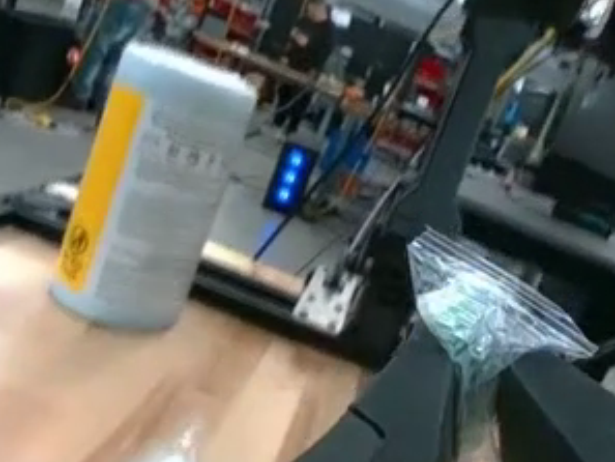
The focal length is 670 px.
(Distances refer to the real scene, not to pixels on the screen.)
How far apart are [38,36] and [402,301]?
438.5 centimetres

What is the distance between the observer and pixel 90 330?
54.4 cm

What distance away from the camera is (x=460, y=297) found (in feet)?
0.31

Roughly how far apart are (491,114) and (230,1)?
15.178 feet

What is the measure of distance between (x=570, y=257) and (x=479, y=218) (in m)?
0.15

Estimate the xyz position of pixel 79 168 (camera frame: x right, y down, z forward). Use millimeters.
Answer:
(-1260, -349, 4024)

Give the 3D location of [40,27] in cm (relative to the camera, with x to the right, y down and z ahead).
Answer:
(-162.9, -125.9, 446.1)

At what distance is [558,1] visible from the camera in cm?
32.2

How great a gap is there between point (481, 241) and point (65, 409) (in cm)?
70.6

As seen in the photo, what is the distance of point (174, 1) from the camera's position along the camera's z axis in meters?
5.02

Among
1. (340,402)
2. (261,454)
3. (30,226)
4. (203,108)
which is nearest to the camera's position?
(261,454)

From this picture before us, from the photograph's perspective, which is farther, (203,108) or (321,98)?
(321,98)

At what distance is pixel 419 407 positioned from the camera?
75mm

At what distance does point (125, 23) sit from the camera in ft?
15.93

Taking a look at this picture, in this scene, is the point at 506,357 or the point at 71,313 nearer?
the point at 506,357

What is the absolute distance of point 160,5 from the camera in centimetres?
503.0

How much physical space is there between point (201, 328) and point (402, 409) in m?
0.55

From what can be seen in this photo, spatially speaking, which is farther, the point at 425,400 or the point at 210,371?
the point at 210,371

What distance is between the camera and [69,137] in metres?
4.52

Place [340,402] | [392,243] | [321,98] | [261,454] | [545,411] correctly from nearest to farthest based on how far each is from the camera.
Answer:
[545,411] → [261,454] → [340,402] → [392,243] → [321,98]

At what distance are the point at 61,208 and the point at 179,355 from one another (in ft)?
0.82

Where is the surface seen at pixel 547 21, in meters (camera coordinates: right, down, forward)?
(0.124, -0.108, 0.333)

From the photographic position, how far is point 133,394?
48.5 cm
